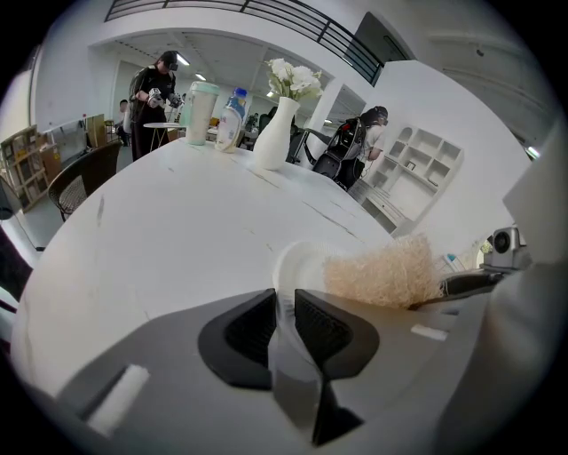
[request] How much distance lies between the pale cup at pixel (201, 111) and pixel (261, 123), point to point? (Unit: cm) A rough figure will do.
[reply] That's roughly 149 centimetres.
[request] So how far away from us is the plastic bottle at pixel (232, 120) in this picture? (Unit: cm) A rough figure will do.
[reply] Around 31 centimetres.
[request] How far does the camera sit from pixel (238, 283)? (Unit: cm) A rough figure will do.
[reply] 11 centimetres or so.
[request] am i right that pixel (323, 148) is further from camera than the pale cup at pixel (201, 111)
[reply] yes
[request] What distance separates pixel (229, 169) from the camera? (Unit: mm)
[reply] 285 millimetres from the camera.
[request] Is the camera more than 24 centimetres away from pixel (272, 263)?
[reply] no
